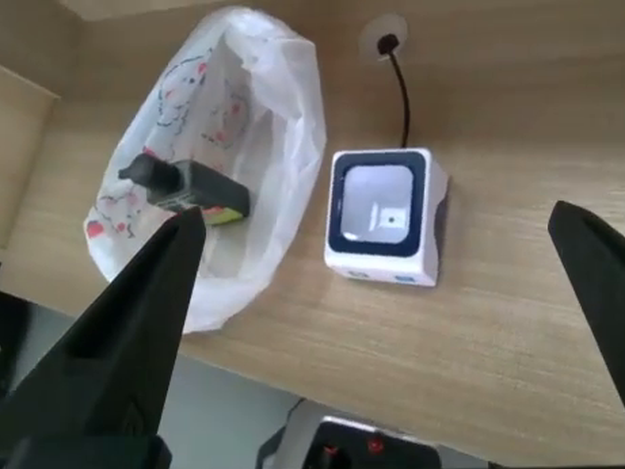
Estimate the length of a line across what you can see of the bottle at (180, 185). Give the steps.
Real span ~ 13.8 cm
Opposite edges: (128, 167), (250, 210)
Span in pixels = sqrt((250 - 128)**2 + (210 - 167)**2) = 129 px
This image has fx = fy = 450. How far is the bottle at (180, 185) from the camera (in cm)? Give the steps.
Distance = focal length * real span / span in pixels = 450 * 13.8 / 129 = 48.1 cm
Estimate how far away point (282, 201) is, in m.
0.443
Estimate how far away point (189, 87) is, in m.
0.478
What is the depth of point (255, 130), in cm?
54.1
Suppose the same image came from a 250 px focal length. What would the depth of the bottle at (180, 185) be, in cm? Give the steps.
Distance = focal length * real span / span in pixels = 250 * 13.8 / 129 = 26.7 cm
